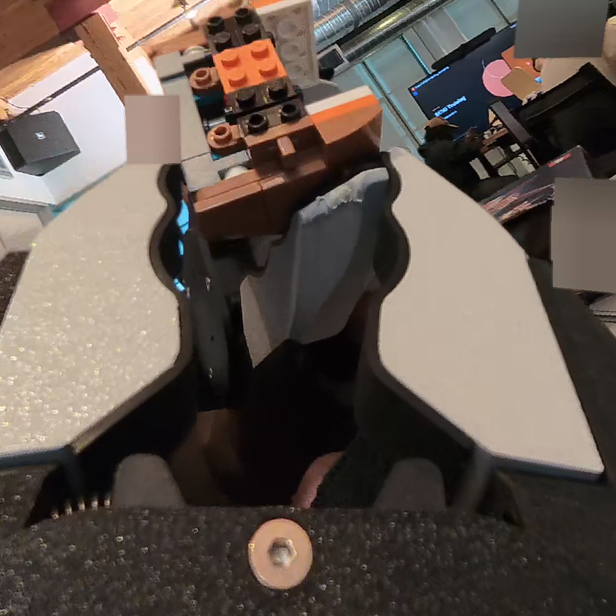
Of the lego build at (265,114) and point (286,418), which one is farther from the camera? Looks like point (286,418).
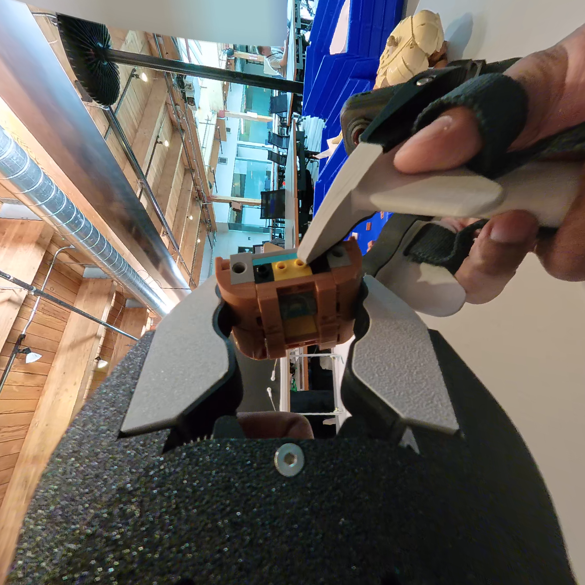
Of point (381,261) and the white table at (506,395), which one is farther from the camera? Looks like the white table at (506,395).
